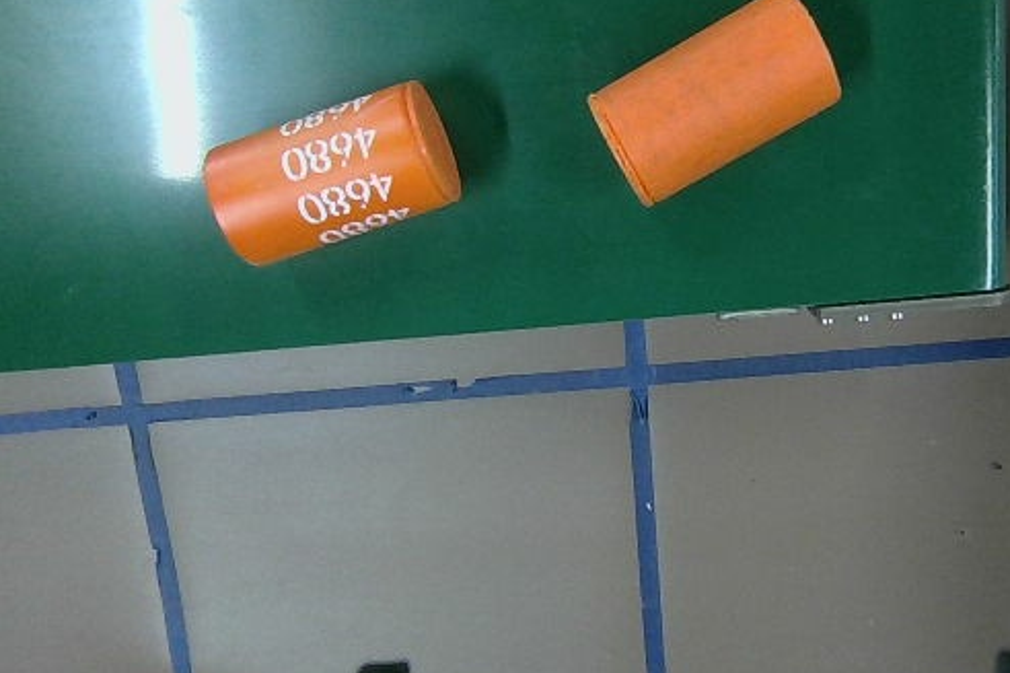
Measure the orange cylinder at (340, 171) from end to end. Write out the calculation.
True size ≈ 8.8 cm
Edge pixels: (216, 215), (445, 135)
Apparent size = √((445 − 216)² + (215 − 135)²) = 243 px
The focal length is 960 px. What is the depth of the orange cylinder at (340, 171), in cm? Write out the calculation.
Distance from the camera = focal length × true size / apparent size = 960 × 8.8 / 243 = 34.8 cm
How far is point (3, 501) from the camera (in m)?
0.475
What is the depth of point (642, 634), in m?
0.499
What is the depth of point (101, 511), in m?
0.478
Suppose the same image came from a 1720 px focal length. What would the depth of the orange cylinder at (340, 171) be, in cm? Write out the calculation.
Distance from the camera = focal length × true size / apparent size = 1720 × 8.8 / 243 = 62.3 cm
